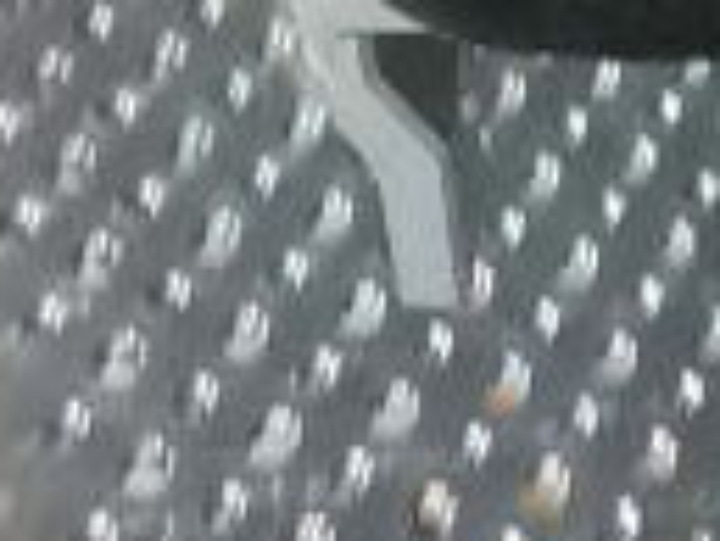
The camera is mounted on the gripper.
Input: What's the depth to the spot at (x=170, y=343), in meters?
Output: 0.291 m
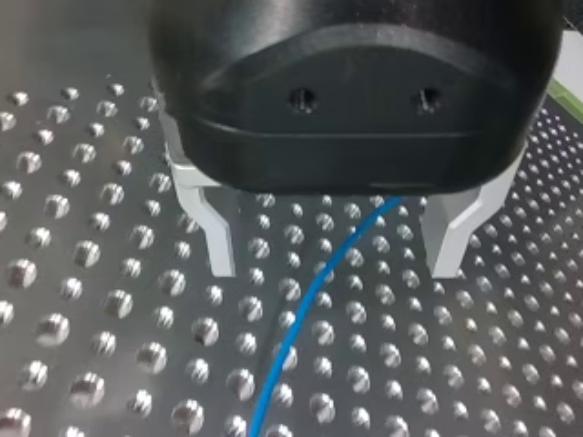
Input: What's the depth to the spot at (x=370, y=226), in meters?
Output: 0.252 m
